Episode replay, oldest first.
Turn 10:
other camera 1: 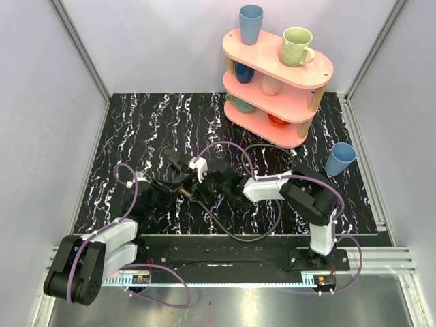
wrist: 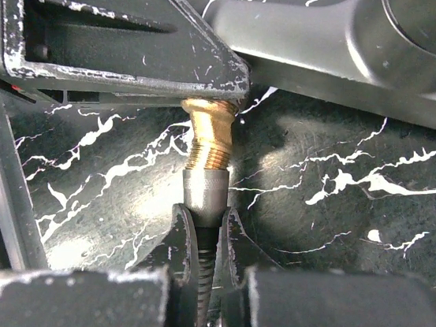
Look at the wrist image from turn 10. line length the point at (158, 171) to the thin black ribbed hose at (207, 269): 0.080 m
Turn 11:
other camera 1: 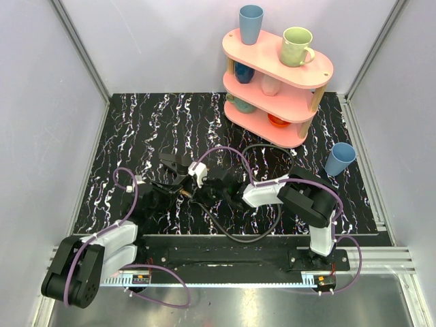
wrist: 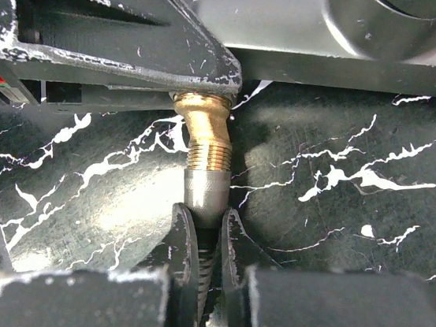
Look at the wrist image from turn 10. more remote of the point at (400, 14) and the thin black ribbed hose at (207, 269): the thin black ribbed hose at (207, 269)
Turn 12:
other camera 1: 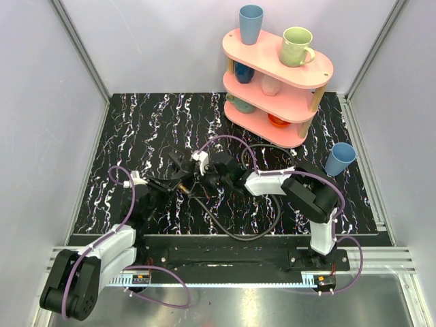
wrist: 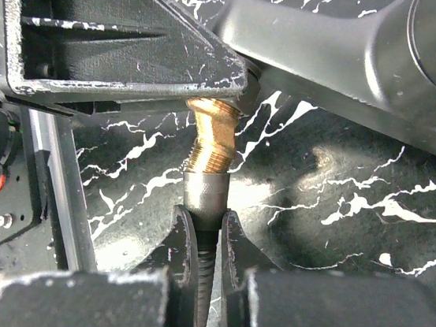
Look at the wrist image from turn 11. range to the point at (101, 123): 0.192 m
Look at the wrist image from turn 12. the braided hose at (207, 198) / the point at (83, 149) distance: 0.185 m
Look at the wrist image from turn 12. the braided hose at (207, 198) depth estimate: 0.133 m
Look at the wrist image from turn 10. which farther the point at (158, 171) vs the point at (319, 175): the point at (158, 171)
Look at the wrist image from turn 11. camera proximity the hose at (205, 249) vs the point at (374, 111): the hose at (205, 249)
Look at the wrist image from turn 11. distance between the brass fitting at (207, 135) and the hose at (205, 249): 0.049 m
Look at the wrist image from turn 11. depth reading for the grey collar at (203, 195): 0.131 m
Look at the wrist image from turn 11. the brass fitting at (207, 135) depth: 0.132 m
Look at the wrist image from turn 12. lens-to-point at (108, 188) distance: 0.252 m
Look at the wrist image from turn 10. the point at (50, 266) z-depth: 0.209 m
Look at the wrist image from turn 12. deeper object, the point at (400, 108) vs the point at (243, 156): the point at (243, 156)
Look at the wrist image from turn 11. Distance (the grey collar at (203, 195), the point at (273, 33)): 0.074 m
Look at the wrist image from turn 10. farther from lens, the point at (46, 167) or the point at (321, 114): the point at (46, 167)
